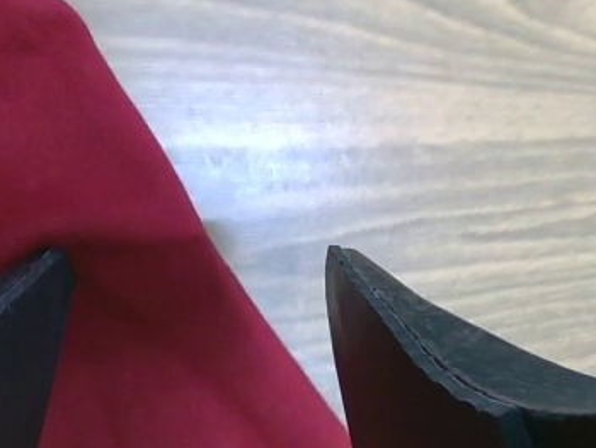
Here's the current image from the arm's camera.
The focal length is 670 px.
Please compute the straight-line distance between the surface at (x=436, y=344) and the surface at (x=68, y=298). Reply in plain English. The surface at (x=436, y=344) and the surface at (x=68, y=298) sit about 0.092 metres from each other.
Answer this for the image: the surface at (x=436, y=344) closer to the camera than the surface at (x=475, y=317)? yes
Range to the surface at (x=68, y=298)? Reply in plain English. The distance from the camera to the surface at (x=68, y=298) comes out to 0.151 metres.
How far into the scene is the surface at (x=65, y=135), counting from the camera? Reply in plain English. The surface at (x=65, y=135) has a depth from the camera of 0.141 metres.
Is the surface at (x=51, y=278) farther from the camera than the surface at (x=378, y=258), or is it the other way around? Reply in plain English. When the surface at (x=51, y=278) and the surface at (x=378, y=258) are compared by camera distance, the farther is the surface at (x=378, y=258).
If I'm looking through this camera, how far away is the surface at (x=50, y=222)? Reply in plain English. Looking through the camera, the surface at (x=50, y=222) is about 0.142 metres away.
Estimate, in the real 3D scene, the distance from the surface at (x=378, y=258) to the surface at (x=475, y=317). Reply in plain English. The Euclidean distance from the surface at (x=378, y=258) to the surface at (x=475, y=317) measures 0.045 metres.
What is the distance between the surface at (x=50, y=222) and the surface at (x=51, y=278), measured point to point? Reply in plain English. The distance of the surface at (x=50, y=222) from the surface at (x=51, y=278) is about 0.015 metres.
